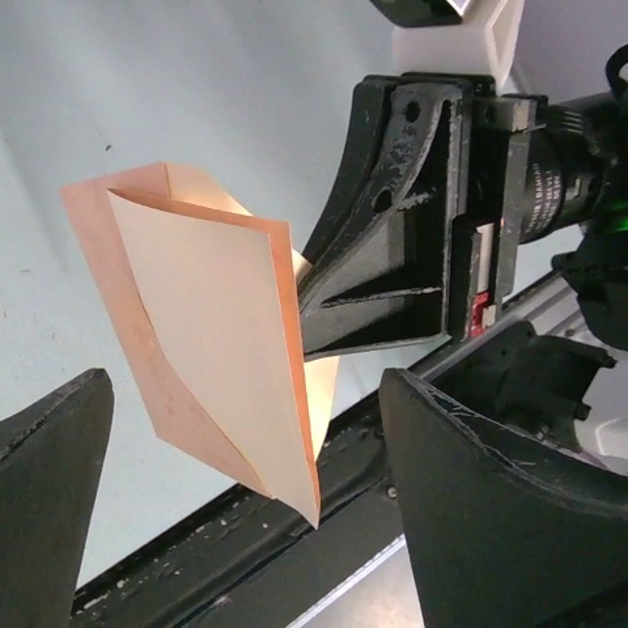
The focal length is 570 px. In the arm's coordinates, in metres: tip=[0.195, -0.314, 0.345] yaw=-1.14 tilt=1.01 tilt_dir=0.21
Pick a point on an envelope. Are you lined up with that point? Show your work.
Envelope: at (198, 267)
Where the gripper would land, going straight down: (156, 379)
Offset right in the image ≈ 0.002 m
Offset up in the image ≈ 0.043 m
Image right, in the arm's axes = (cos(yaw), sin(yaw)) = (cos(-1.14), sin(-1.14)) = (0.418, -0.909)
Image up, in the arm's axes = (-sin(yaw), cos(yaw)) = (0.909, 0.418)
Move = offset right × image right + offset up × image up = 0.002 × (0.418, -0.909) + 0.043 × (0.909, 0.418) = (0.040, 0.016) m
Goal = tip + move = (0.195, -0.314) + (0.040, 0.016) = (0.235, -0.298) m
Distance to move = √(0.040² + 0.016²) = 0.043 m
Lined up (within 0.02 m)? 0.043 ≥ 0.02, so no
